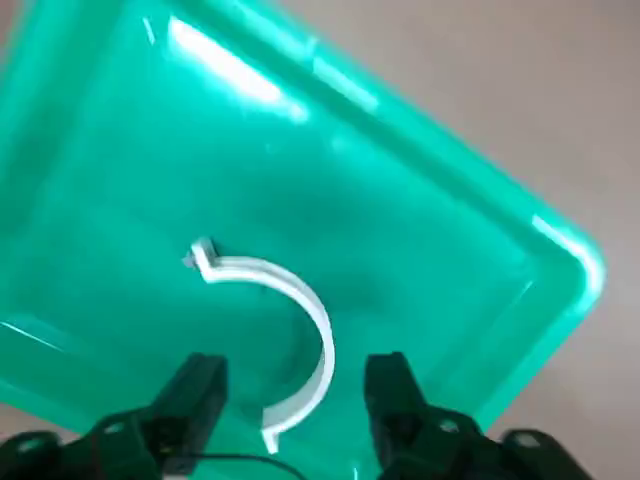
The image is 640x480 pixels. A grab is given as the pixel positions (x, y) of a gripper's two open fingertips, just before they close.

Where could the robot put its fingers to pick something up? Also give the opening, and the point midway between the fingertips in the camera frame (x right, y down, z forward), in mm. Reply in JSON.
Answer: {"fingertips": [[303, 331], [346, 319]], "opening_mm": 29, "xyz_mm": [1, 52, 249]}

